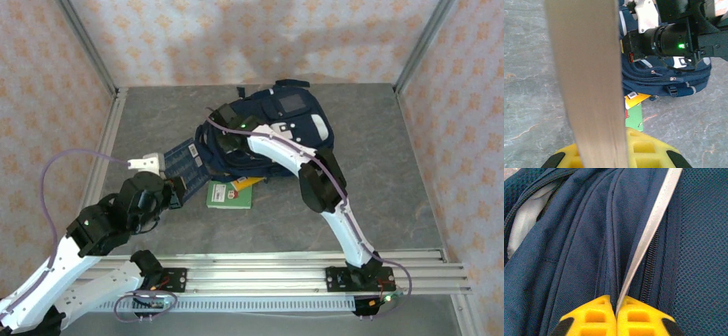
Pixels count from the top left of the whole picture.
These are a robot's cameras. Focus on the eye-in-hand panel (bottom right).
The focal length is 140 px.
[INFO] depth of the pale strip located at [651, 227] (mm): 79
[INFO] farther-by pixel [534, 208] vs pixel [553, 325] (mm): 33
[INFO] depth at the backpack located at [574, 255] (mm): 114
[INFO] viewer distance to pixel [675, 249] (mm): 102
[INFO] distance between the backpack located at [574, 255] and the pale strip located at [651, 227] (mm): 68
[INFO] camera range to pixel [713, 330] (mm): 92
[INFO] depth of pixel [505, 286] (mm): 106
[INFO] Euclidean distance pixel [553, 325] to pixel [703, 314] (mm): 110
